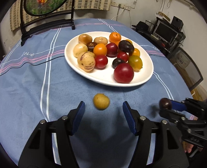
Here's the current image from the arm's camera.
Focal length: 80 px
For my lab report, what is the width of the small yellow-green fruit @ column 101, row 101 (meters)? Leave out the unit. 0.028
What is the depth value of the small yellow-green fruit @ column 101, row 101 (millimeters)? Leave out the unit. 125
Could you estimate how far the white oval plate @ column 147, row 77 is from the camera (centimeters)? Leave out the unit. 16.0
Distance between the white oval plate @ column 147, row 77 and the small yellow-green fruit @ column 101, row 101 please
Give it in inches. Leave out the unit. 4.6
